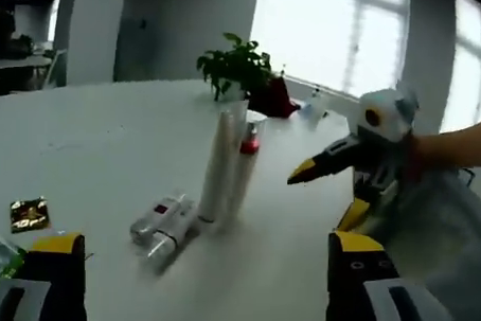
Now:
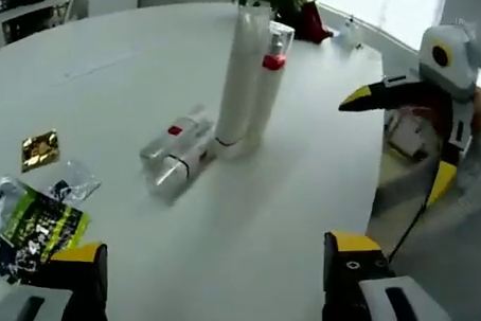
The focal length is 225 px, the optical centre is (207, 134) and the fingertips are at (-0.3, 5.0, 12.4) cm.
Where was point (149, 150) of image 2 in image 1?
[139, 226]
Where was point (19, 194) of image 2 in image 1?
[10, 253]
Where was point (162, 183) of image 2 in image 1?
[152, 255]
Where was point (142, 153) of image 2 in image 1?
[132, 228]
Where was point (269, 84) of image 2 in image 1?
[245, 167]
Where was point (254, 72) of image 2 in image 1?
[233, 157]
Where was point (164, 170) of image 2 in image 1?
[153, 243]
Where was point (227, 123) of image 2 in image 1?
[208, 202]
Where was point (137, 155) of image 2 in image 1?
[127, 230]
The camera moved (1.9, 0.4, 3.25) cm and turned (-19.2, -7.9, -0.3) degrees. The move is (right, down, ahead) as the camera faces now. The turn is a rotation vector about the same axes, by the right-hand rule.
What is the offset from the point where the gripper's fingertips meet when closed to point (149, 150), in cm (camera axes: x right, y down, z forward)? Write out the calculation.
Match in image 1: (139, 226)
Lens distortion: too large to triangulate
Depth by eye ~ 25.3 cm
Right of the camera = (x - centre x) * depth / focal length = (149 - 207) * 25.3 / 225 = -6.5 cm
Down from the camera = (y - centre y) * depth / focal length = (150 - 134) * 25.3 / 225 = 1.8 cm
Offset = (right, down, depth) - fingertips = (-6.5, 1.8, 25.3) - (-0.3, 5.0, 12.4) = (-6.2, -3.2, 12.9) cm
Would the fingertips close on that exact spot? no
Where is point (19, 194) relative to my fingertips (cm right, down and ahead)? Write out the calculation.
Match in image 1: (10, 253)
Lens distortion: too large to triangulate
Depth by eye ~ 19.8 cm
Right of the camera ~ -23.1 cm
Down from the camera ~ 7.4 cm
Offset = (right, down, depth) - fingertips = (-23.1, 7.4, 19.8) - (-0.3, 5.0, 12.4) = (-22.8, 2.4, 7.4) cm
Would the fingertips close on that exact spot? no
